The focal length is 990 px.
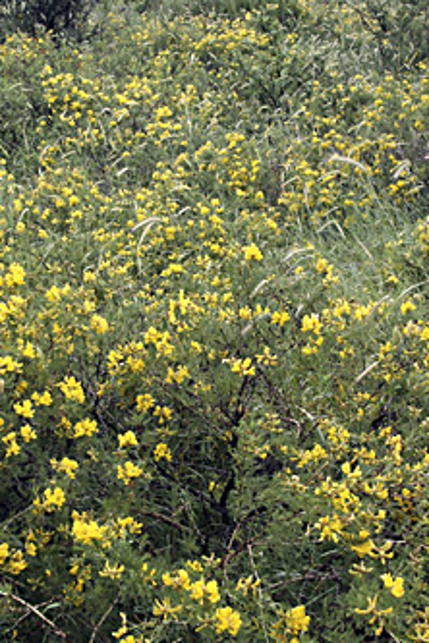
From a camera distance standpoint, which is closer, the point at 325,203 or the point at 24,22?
the point at 325,203

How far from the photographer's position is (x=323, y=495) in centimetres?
223

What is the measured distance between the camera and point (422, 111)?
5971 mm

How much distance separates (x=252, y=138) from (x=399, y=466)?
3908mm

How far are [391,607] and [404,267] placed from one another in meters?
2.65

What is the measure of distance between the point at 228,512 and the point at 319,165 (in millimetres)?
3502

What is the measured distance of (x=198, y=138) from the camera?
19.5 ft

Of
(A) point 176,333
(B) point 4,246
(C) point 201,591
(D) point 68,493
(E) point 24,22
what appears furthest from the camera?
(E) point 24,22

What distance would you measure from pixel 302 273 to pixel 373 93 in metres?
3.29

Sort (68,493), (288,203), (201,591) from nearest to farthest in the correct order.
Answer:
(201,591) → (68,493) → (288,203)

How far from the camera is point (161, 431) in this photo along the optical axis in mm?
2558

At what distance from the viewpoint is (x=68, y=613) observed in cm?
220

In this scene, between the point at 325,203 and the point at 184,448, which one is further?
the point at 325,203

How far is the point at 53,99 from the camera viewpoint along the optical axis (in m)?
6.79

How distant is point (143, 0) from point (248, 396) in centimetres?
1066

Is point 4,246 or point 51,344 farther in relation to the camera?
point 4,246

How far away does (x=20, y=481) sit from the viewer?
244 cm

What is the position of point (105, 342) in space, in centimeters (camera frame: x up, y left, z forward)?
(-6, 31, 282)

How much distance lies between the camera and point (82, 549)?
2096 millimetres

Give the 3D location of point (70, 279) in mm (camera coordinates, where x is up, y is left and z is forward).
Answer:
(151, 514, 3505)

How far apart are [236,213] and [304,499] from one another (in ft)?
9.67

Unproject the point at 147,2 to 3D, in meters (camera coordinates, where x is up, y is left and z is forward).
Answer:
(3.96, 0.85, 12.54)

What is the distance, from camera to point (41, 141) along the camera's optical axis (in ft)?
21.2
